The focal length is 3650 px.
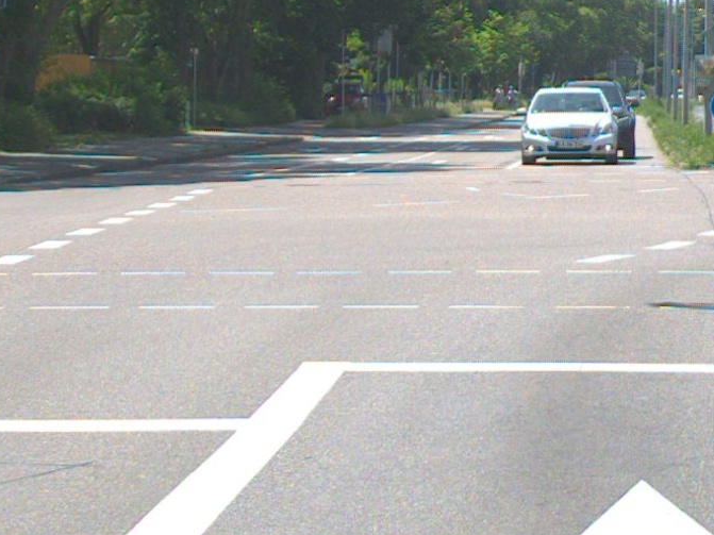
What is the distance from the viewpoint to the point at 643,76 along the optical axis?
68610 mm

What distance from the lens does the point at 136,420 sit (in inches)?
642

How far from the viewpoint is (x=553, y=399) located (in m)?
17.3

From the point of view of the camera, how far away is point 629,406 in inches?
668

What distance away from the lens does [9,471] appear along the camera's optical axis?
14.4m

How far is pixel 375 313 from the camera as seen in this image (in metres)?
23.2

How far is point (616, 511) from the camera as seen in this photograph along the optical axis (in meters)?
12.9

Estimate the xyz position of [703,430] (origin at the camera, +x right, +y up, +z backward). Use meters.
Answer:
(1.51, -0.71, -15.85)

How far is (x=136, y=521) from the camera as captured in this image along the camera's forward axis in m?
12.7

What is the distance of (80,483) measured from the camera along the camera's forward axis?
1387 centimetres
